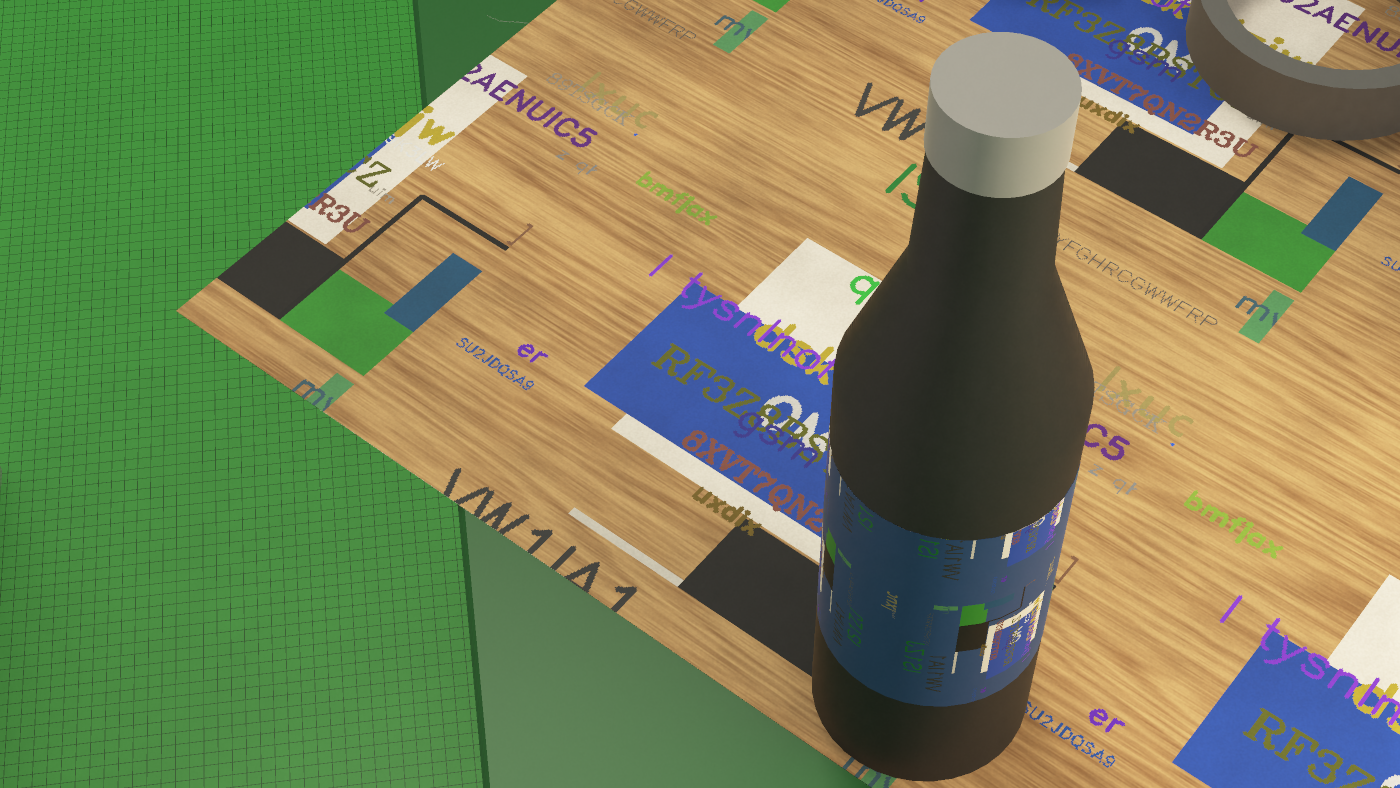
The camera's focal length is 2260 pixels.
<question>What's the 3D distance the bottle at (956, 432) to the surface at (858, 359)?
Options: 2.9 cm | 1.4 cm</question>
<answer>2.9 cm</answer>
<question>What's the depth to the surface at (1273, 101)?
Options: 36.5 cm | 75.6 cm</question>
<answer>75.6 cm</answer>
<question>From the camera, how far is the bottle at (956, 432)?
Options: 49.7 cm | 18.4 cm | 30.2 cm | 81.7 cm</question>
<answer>49.7 cm</answer>
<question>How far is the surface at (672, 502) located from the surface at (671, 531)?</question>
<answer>1.0 cm</answer>
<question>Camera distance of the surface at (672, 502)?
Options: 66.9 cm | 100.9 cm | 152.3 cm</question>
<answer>66.9 cm</answer>
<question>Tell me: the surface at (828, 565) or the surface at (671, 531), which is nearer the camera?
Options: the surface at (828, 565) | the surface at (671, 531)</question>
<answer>the surface at (828, 565)</answer>
